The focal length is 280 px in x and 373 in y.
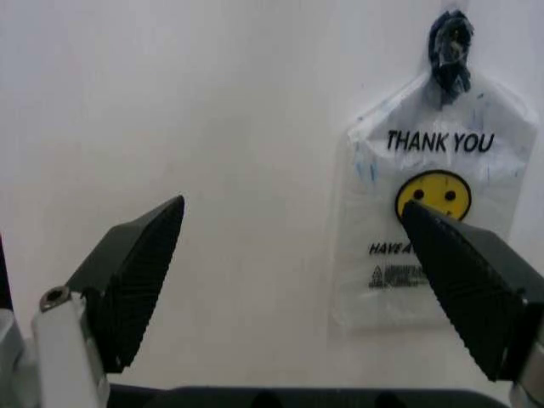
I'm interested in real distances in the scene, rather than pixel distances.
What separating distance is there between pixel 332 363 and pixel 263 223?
0.874 ft

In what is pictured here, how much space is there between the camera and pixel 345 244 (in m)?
0.48

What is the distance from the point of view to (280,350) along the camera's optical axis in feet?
1.84

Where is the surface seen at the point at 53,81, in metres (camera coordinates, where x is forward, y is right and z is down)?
(0.466, -0.371, -0.161)

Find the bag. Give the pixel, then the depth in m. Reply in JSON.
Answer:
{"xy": [425, 144], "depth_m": 0.460}

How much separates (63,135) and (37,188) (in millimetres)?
96

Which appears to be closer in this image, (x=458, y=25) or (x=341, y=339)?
(x=458, y=25)

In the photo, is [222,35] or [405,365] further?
[405,365]

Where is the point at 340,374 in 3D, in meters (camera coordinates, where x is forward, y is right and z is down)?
(0.571, 0.145, 0.261)

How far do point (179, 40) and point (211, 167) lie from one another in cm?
16.2

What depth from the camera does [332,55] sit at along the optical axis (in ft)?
1.47

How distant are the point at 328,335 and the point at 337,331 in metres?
0.02

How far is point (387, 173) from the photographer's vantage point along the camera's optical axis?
0.46 m

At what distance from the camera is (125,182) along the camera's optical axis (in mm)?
498

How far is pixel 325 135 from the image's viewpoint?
18.63 inches

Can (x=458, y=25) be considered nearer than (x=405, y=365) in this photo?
Yes

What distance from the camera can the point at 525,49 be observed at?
444 mm

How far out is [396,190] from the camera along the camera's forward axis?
0.47 meters
